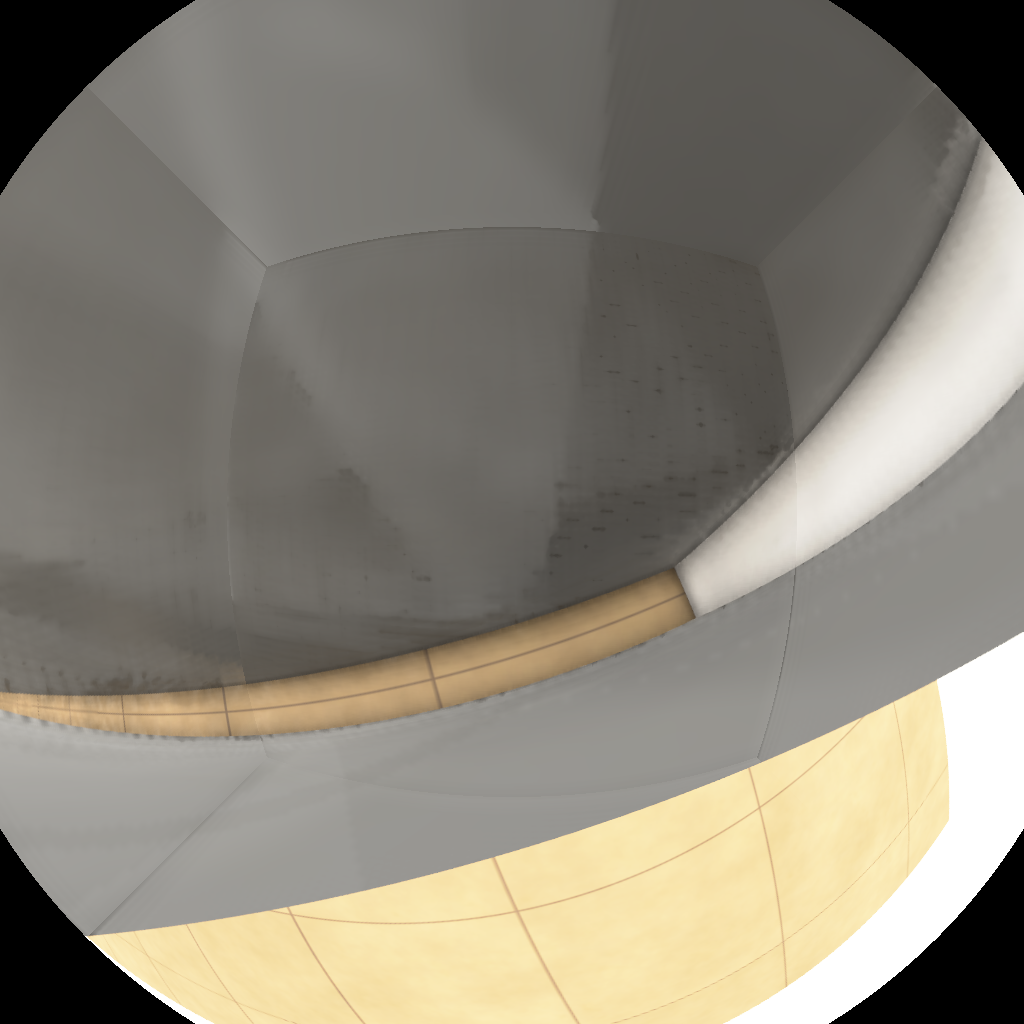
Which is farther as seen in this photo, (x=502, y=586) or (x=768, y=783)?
(x=768, y=783)

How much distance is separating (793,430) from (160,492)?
0.410 m

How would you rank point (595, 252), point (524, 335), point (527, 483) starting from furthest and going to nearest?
point (527, 483) > point (524, 335) > point (595, 252)

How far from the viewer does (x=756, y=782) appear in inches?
15.98

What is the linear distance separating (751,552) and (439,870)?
48.5 cm

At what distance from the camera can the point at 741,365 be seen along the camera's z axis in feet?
0.477

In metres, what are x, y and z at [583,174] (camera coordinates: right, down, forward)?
(0.018, -0.083, 0.060)

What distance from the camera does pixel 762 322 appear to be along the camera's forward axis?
0.120m

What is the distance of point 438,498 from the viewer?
6.81 inches

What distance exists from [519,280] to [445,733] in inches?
4.89

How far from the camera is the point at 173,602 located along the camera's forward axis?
0.172 meters

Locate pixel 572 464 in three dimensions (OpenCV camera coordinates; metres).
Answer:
(0.031, -0.024, 0.183)

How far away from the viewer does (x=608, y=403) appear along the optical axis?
147 millimetres

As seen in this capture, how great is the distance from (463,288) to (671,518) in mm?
301

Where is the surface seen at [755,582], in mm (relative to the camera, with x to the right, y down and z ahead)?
(312, 90, 387)

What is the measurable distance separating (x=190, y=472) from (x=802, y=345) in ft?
0.966

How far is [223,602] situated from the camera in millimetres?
196

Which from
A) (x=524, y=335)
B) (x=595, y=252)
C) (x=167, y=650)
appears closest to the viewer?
(x=595, y=252)

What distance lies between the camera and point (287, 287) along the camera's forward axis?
0.065 metres

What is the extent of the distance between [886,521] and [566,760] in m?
0.158

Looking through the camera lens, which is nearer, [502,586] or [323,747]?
[323,747]

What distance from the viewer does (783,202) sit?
66mm

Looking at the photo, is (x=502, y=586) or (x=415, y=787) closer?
(x=415, y=787)
